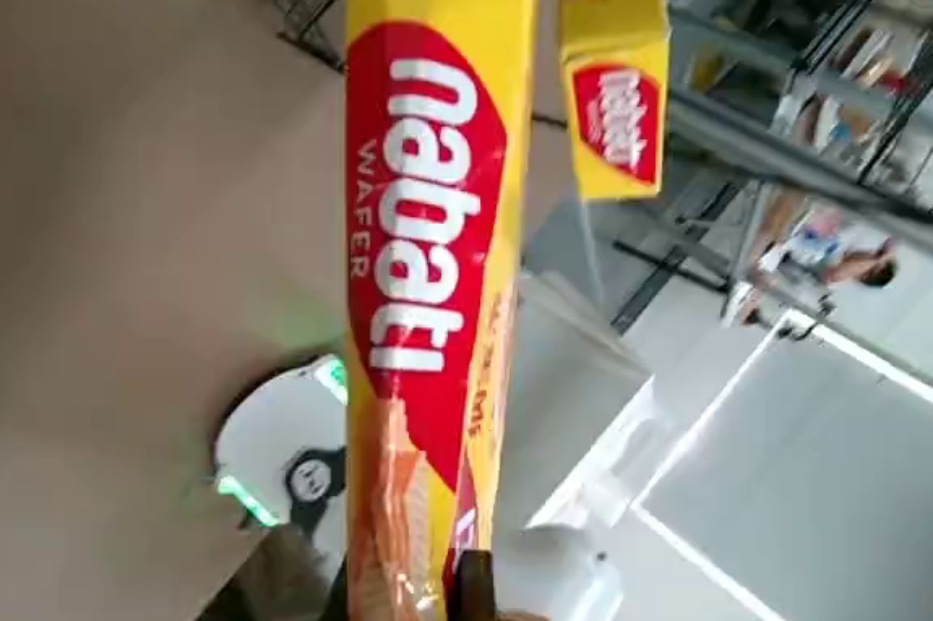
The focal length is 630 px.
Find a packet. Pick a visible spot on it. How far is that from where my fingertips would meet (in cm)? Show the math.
Where the fingertips would meet: at (422, 576), depth ≈ 15.6 cm
Packet: at (614, 46), depth ≈ 21.0 cm
Ahead = object depth − fingertip depth = 21.0 − 15.6 = 5.4 cm
Right of the fingertips ≈ 6.1 cm
Down from the fingertips ≈ -15.9 cm
Straight-line distance = √(ahead² + right² + down²) = √(5.4² + 6.1² + (-15.9)²) = 17.9 cm
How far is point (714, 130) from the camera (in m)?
0.821
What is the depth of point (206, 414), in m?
0.607
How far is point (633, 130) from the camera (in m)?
0.244
